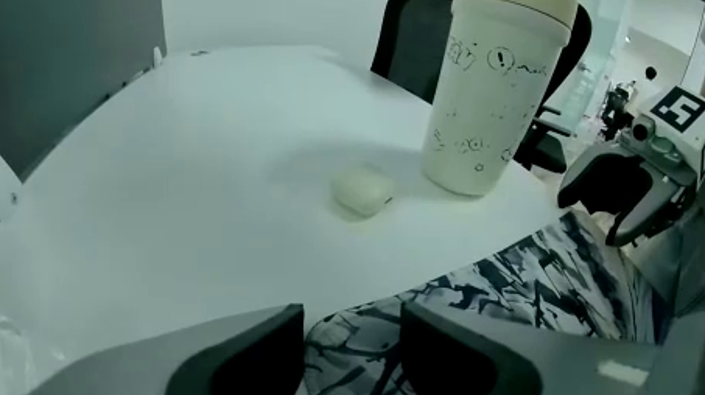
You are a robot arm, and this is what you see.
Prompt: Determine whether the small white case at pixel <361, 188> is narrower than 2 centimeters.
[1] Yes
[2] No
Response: 2

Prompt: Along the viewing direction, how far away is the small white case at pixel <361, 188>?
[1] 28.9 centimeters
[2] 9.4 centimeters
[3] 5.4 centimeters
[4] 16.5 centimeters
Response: 4

